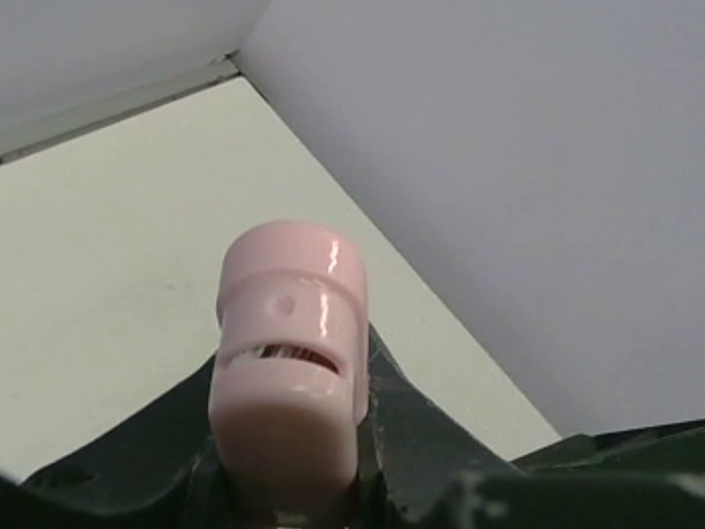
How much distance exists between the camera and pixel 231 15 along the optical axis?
2.808ft

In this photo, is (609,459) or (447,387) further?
(447,387)

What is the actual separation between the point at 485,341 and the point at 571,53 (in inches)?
13.33

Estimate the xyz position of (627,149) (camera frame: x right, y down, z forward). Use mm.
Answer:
(267, -112, 762)

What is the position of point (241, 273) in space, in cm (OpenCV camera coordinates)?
(-1.4, 0.1, 9.8)

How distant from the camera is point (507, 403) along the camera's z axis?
868 mm

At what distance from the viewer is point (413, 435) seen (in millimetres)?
87

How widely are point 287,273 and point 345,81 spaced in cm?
82.5

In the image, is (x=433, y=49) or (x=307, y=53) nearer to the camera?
(x=433, y=49)

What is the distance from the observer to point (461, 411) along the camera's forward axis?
2.701 feet

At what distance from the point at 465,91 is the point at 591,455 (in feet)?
2.068

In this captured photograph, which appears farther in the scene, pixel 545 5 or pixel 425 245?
pixel 425 245

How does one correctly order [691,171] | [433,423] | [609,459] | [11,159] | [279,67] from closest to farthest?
[433,423]
[609,459]
[11,159]
[691,171]
[279,67]

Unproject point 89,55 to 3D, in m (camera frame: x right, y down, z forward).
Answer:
(-0.241, -0.191, 0.709)

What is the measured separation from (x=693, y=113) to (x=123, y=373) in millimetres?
551

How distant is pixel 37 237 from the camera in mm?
648

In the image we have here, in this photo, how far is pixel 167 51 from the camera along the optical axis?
819mm

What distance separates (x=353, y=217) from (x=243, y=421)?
0.806m

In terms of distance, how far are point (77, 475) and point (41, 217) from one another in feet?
2.088

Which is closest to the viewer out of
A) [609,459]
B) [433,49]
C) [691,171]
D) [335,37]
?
[609,459]

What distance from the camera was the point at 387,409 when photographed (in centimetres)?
9.6

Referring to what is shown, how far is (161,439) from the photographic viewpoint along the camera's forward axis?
85 mm

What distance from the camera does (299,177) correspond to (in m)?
0.874
